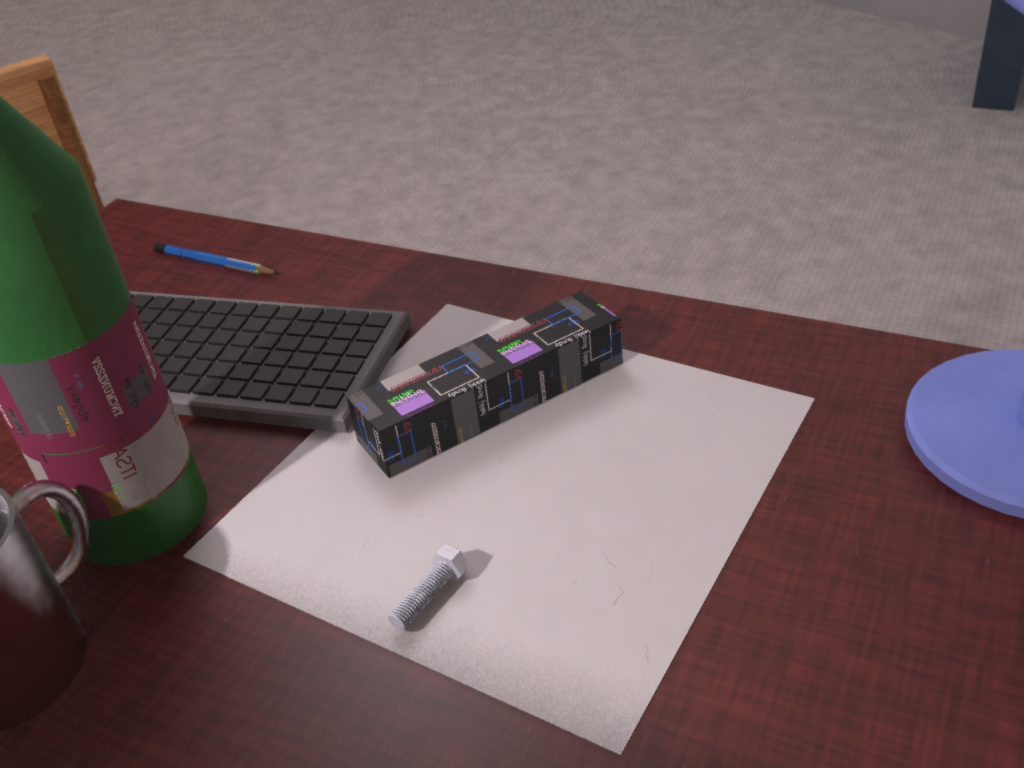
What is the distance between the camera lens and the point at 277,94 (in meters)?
3.729

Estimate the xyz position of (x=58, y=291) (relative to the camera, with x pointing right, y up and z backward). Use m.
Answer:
(-0.229, 0.047, -0.522)

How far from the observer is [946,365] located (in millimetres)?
681

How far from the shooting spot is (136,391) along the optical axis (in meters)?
0.580

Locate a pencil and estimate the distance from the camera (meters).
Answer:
[212, 259], 0.902 meters

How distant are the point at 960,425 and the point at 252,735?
0.449 meters

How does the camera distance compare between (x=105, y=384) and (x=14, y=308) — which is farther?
(x=105, y=384)

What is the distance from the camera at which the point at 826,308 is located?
237.4 cm

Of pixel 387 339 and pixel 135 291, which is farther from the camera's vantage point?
pixel 135 291

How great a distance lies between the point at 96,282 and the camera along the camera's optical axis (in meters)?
0.539

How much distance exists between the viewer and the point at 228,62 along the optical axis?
13.254ft

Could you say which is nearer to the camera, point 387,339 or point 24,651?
point 24,651

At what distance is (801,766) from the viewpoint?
48.4 cm

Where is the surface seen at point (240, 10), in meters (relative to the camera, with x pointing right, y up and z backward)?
(-1.194, 1.642, -4.541)

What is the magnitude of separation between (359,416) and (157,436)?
0.126m

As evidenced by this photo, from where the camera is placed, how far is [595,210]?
2837 millimetres

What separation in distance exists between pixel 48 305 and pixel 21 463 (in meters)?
0.242

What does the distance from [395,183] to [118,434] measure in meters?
2.584

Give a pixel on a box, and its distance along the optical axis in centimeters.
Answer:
[484,382], 67.1 centimeters
